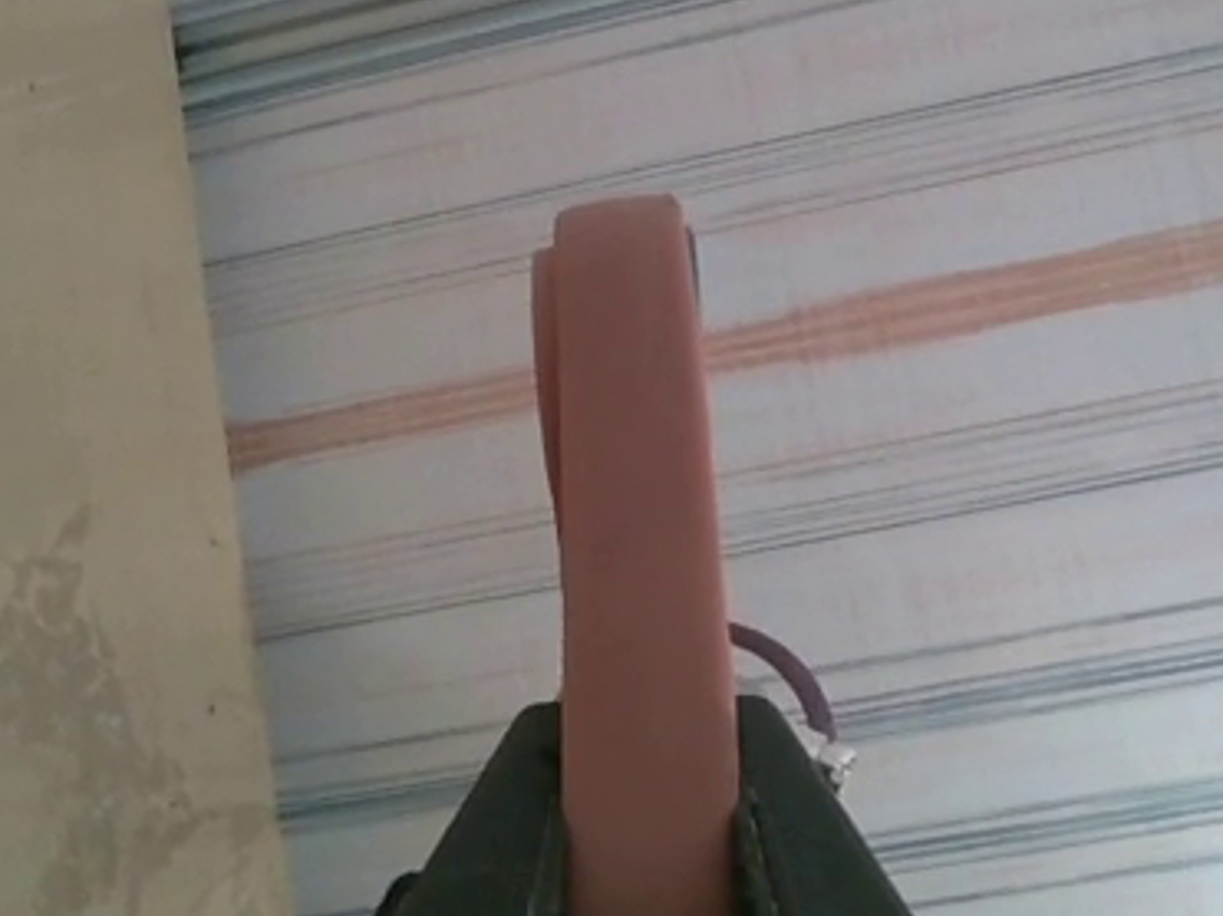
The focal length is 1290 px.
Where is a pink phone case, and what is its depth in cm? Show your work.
Pixel: (631, 522)
Opposite edges: (561, 660), (729, 654)
Size in pixels = sqrt((729 - 561)^2 + (660 - 654)^2) = 168 px
Actual size ≈ 1.1 cm
Distance from the camera = focal length * actual size / size in pixels = 1290 * 1.1 / 168 = 8.4 cm
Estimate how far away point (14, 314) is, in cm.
56.0
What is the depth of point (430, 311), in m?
0.800
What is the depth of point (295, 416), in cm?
80.4
